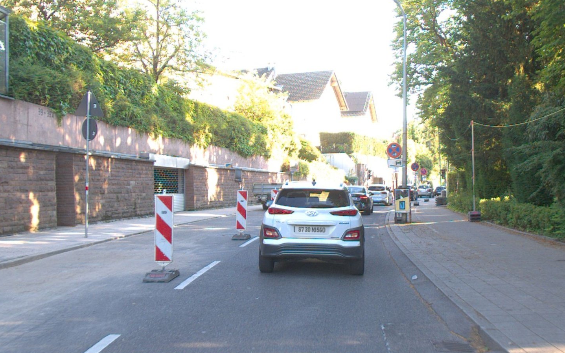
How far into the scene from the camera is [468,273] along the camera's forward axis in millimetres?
10387

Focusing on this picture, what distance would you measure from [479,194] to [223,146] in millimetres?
18170

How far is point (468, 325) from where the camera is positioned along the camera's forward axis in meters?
6.91

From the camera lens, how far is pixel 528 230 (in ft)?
56.5

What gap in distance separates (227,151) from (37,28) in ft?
70.7

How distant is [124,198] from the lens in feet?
81.7

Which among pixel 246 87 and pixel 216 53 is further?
pixel 246 87

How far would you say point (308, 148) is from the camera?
249 ft

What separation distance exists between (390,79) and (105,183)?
24.2 meters

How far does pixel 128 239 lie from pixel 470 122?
48.7ft

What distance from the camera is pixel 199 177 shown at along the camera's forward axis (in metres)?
34.3

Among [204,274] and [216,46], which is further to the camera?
[216,46]

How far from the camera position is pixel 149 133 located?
94.5 ft

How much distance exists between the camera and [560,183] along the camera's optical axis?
16982 mm

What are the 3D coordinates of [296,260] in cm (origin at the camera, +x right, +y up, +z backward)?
(23, -127, -1009)

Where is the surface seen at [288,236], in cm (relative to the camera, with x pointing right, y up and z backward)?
(10, -91, -1010)

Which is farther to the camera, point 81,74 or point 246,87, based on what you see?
point 246,87

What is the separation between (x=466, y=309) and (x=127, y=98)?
22170 mm

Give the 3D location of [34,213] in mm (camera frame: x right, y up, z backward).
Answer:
(-6931, -980, -18197)

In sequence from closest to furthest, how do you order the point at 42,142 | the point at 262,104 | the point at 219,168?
the point at 42,142 < the point at 219,168 < the point at 262,104

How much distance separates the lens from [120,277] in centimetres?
1075

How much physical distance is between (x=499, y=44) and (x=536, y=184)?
733 cm

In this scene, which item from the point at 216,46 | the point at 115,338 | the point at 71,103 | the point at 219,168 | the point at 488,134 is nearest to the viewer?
the point at 115,338
